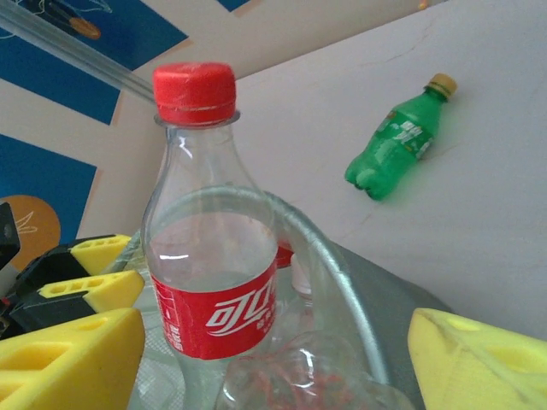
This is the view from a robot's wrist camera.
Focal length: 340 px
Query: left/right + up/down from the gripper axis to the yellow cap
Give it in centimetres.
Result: 19.0 cm to the right, then 2.6 cm up
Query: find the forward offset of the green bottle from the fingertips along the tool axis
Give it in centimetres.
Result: 30.6 cm
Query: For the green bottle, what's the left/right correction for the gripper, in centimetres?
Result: 14.9 cm to the right
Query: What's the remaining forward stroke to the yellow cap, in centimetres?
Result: 33.3 cm
